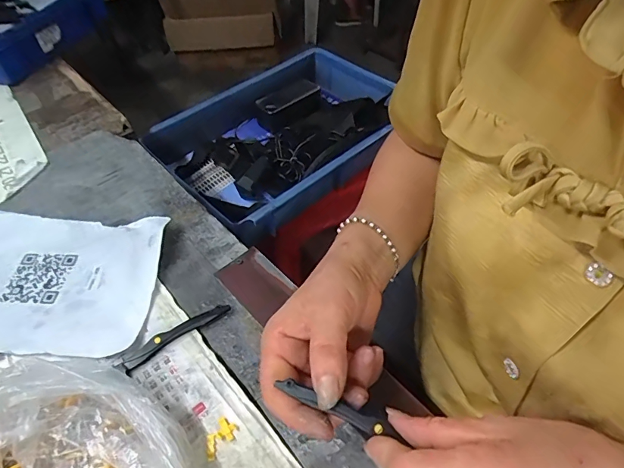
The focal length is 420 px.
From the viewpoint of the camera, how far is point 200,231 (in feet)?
1.46

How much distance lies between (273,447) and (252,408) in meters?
0.03

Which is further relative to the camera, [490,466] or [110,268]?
[110,268]

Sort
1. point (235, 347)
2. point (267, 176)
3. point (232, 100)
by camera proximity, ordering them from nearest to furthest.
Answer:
point (235, 347) → point (267, 176) → point (232, 100)

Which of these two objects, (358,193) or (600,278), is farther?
(358,193)

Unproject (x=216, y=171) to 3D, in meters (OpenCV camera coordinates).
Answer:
(-0.168, -0.109, 0.744)

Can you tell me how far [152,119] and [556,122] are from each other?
218.3 cm

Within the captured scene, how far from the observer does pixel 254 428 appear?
0.31 m

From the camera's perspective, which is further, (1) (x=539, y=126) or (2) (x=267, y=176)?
(2) (x=267, y=176)

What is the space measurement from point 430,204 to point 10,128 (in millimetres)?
540

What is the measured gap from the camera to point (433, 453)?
0.20m

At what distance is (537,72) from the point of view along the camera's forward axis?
22.7 centimetres

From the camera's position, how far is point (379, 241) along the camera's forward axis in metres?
0.34

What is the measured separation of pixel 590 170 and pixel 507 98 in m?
0.06

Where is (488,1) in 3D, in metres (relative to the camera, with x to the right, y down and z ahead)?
(0.103, -0.135, 0.246)

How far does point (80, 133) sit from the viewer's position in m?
0.56

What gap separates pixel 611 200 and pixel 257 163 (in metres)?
0.56

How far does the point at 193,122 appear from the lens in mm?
745

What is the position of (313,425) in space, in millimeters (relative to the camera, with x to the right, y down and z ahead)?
(1, 108, 240)

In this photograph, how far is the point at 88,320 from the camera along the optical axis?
377 millimetres

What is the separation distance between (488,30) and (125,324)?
356mm

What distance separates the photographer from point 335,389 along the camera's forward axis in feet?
0.79

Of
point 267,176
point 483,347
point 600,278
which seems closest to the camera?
point 600,278
